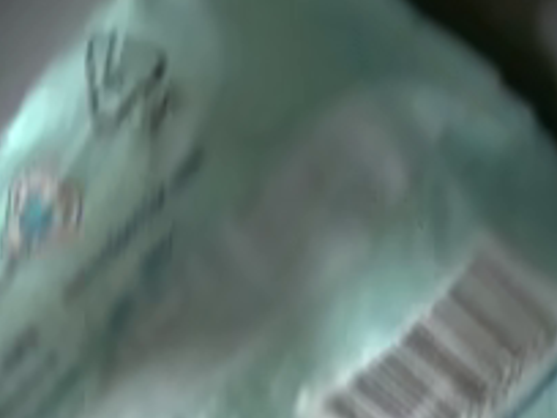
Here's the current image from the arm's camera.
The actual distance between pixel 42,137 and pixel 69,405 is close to 3.1cm.
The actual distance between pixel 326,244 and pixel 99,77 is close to 3.0cm.
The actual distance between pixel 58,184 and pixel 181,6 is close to 2.3cm.
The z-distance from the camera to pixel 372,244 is 9.4cm.
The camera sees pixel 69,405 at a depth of 10.2cm.
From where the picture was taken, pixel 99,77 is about 9.6cm away.
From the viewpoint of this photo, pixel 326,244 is 9.5cm away.
